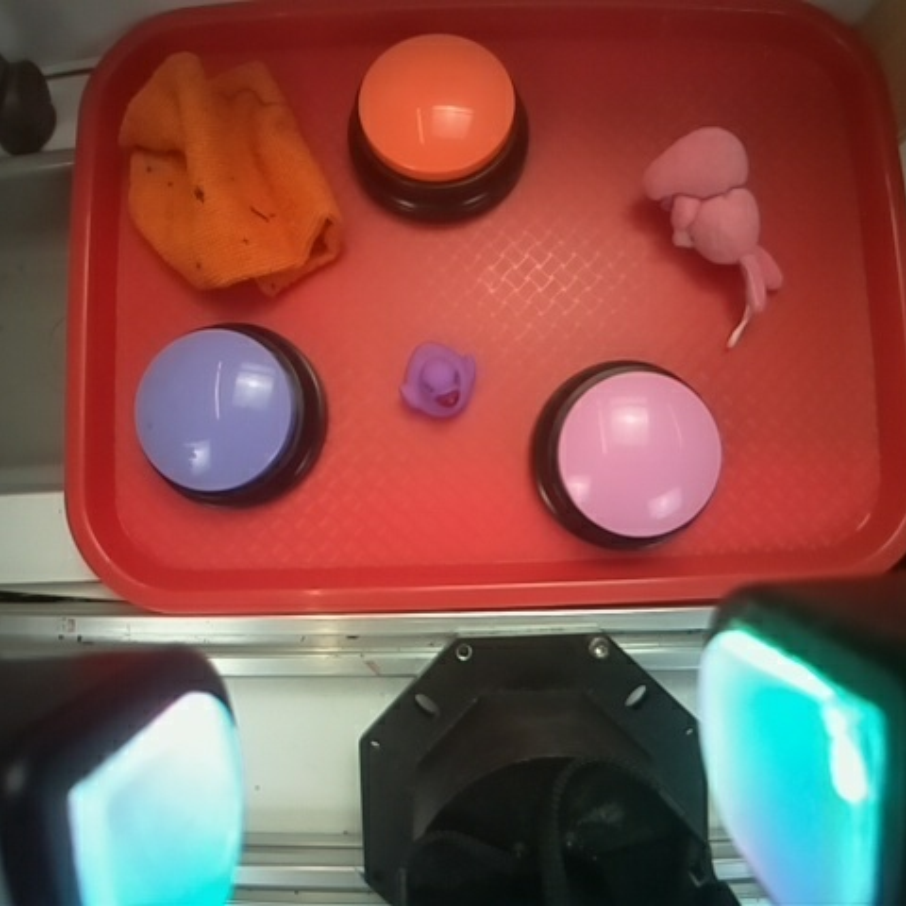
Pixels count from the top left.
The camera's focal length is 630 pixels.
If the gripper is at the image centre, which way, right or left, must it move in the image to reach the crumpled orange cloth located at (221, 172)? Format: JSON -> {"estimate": "left"}
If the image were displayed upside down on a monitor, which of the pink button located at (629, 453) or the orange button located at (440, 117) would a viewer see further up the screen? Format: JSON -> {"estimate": "the pink button"}
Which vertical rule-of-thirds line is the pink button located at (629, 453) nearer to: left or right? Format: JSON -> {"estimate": "right"}
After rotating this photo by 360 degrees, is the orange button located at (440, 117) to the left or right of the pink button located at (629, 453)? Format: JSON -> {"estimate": "left"}
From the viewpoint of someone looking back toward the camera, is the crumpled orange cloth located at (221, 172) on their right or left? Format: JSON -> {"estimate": "right"}
